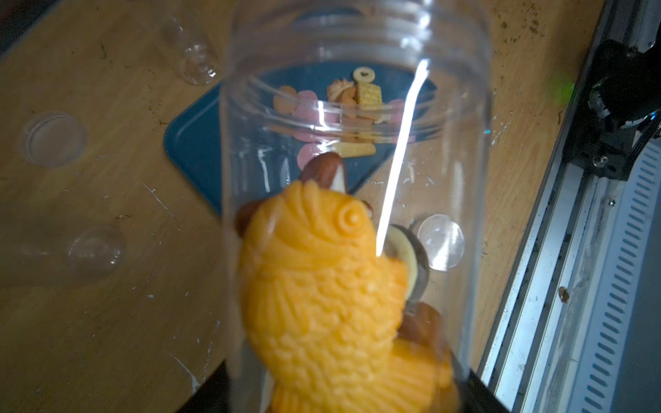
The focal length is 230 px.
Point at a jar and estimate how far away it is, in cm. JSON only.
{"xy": [361, 81], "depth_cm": 31.0}
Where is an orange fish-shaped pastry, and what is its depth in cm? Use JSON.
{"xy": [324, 294], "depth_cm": 5.8}
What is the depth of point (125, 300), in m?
0.25
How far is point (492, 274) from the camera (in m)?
0.27
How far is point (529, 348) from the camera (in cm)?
25.6
